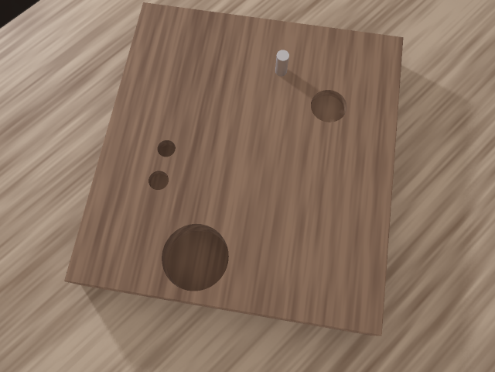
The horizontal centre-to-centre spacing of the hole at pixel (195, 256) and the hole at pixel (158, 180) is 48 millimeters.
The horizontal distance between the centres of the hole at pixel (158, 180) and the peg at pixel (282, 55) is 99 millimeters.
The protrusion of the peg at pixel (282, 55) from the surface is 17 millimeters.
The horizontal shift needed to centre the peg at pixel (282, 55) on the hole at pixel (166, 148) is 84 millimeters.
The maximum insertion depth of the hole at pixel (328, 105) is 7 millimeters.
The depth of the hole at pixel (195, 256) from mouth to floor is 20 millimeters.
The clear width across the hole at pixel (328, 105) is 21 millimeters.
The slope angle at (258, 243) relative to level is 0 degrees.
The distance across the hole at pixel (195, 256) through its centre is 36 millimeters.
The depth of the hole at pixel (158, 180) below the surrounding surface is 6 millimeters.
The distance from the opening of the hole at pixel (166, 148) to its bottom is 8 millimeters.
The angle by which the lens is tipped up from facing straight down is 17 degrees.
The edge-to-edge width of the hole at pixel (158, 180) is 11 millimeters.
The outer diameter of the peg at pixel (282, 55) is 7 millimeters.
